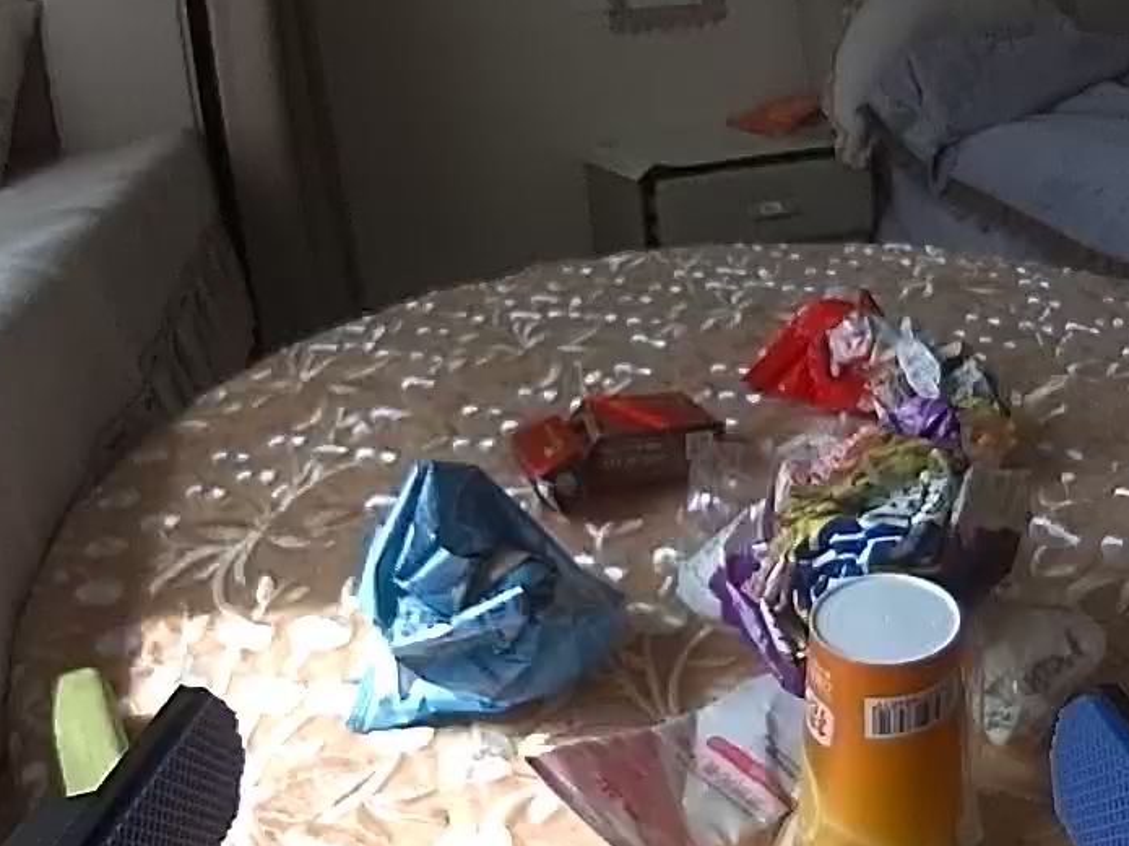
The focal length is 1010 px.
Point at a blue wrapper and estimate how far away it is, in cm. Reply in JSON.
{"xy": [486, 614], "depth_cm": 30.7}
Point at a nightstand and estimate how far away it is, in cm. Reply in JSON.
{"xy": [702, 181], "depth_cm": 178.8}
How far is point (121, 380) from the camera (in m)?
0.681
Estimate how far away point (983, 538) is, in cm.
29.3
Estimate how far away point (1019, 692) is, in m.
0.295
